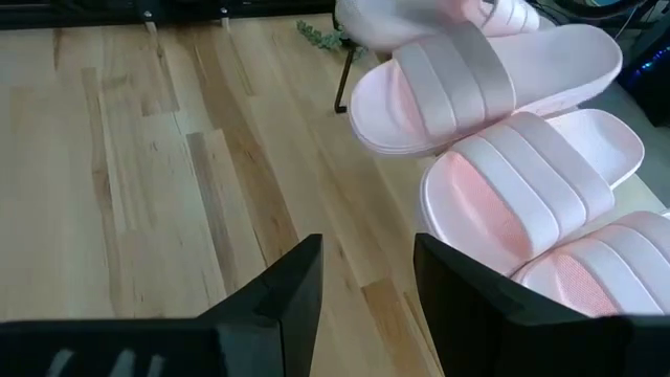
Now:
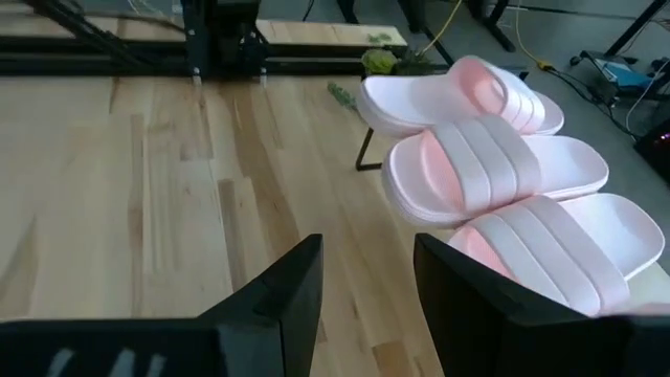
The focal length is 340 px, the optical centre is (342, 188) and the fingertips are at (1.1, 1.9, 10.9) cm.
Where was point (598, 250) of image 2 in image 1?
[583, 162]
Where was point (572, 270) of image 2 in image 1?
[559, 186]
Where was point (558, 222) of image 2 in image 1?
[544, 139]
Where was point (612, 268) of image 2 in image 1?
[598, 178]
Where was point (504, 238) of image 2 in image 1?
[489, 160]
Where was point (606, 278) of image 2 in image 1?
[592, 189]
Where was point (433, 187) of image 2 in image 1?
[400, 122]
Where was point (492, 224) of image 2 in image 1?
[476, 147]
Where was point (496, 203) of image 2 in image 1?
[464, 127]
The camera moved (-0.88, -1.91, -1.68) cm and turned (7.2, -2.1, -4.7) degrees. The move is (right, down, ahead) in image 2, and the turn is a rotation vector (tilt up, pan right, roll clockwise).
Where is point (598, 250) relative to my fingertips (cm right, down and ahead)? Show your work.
Same point in image 1: (583, 162)
Lens distortion: small
With the camera's turn undone = (583, 162) rotated by (-7.2, 2.1, 4.7) degrees = (602, 226)
Shift in y = 226 − 250 = -24 px
Pixels from centre = 226 − 188 = 38 px
Depth = (focal length × move down − pixels from centre × move ahead) / shift = (340 × (-1.91) − 38 × (-1.68)) / (-24) = (-649.4 − (-63.84)) / (-24) = -585.56 / (-24) = 24.4 cm
Right of the camera ≈ 18.6 cm
Down from the camera ≈ 4.5 cm
From the fingertips = (right, down, depth) − fingertips = (18.6, 4.5, 24.4) − (1.1, 1.9, 10.9) = (17.5, 2.6, 13.5) cm
Between the fingers? no
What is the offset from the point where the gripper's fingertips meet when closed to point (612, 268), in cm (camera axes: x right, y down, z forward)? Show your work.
Same point in image 1: (598, 178)
Lens distortion: small, but the shift is too small to rely on once the turn is undone
Depth ≈ 23.0 cm
Right of the camera ≈ 18.5 cm
Down from the camera ≈ 5.5 cm
From the fingertips = (right, down, depth) − fingertips = (18.5, 5.5, 23.0) − (1.1, 1.9, 10.9) = (17.4, 3.6, 12.1) cm
Between the fingers? no
